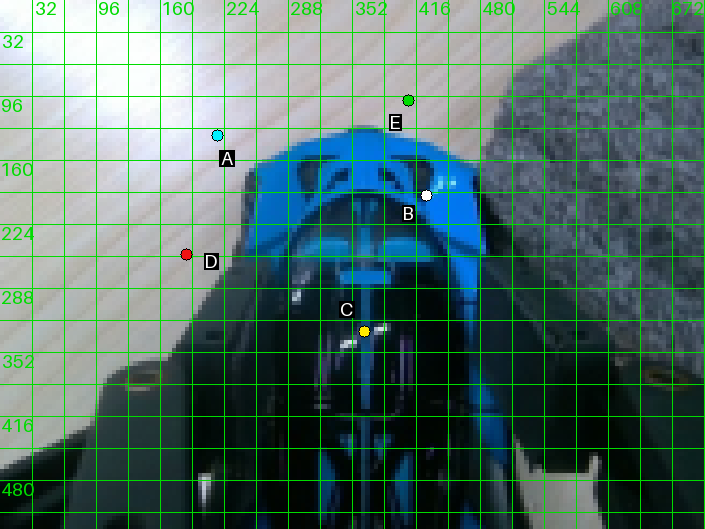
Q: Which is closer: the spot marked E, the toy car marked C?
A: The toy car marked C.
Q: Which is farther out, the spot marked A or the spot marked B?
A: The spot marked A.
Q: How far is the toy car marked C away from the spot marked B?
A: 4.6 cm.
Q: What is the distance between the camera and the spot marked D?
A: 14.9 cm.
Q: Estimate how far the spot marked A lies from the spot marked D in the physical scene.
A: 4.9 cm.
